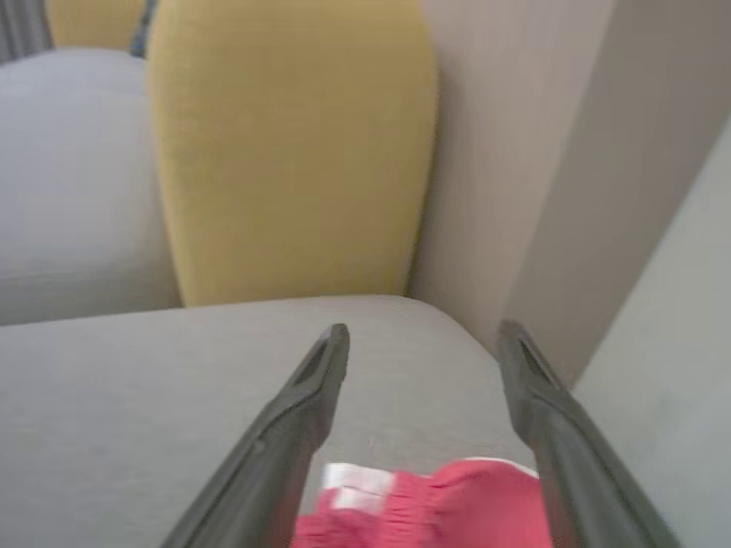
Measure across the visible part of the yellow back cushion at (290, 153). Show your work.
Physical size ≈ 29.8 cm
Opposite edges: (156, 153), (433, 153)
Size in the image = 433 − 156 = 277 px
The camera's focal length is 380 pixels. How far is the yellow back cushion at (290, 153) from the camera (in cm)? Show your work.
Depth = focal length × physical size / size in the image = 380 × 29.8 / 277 = 40.9 cm
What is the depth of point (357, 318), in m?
0.390
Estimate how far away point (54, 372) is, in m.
0.254
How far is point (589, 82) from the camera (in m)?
0.313
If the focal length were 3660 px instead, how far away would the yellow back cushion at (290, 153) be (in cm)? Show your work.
Depth = focal length × physical size / size in the image = 3660 × 29.8 / 277 = 393.7 cm
